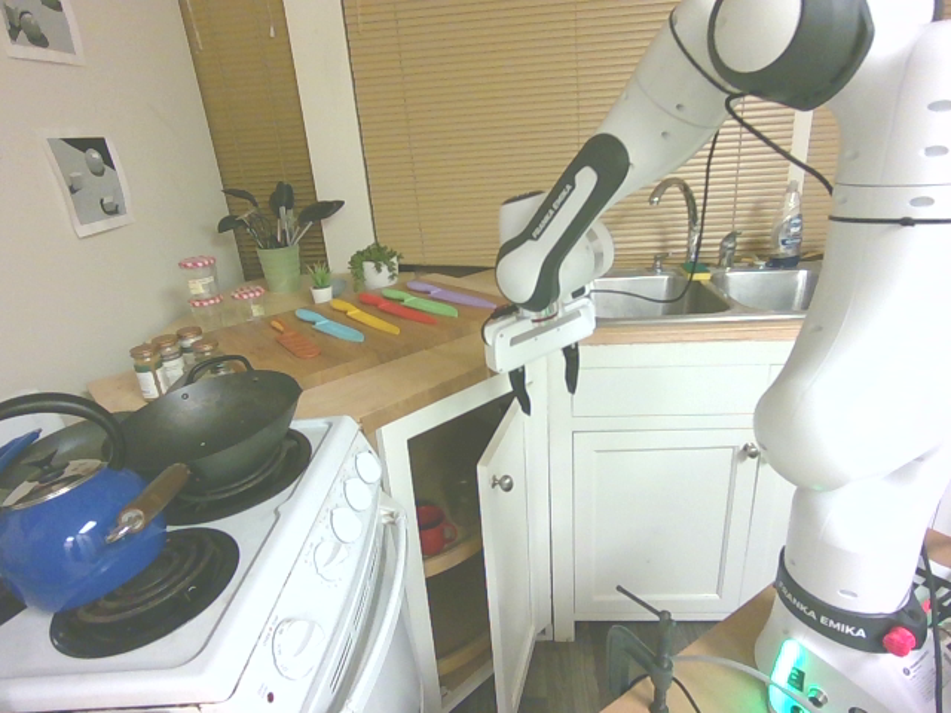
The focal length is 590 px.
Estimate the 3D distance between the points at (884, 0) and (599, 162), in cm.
26.5
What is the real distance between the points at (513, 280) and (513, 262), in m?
0.023
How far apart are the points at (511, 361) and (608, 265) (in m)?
0.216
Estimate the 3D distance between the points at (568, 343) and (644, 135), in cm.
42.4
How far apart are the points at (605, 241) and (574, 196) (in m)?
0.155
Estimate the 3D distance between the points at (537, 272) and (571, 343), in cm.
27.8
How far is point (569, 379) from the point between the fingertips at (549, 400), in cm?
5.1
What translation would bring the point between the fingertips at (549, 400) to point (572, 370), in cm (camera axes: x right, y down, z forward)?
4.0, -5.2, -0.8
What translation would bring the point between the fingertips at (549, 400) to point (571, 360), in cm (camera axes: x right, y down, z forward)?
3.6, -7.0, -1.8
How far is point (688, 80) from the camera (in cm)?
56.0
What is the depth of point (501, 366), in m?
0.921
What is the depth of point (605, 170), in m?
0.633
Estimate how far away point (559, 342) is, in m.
0.964
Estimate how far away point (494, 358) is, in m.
0.914
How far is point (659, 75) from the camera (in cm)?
57.3
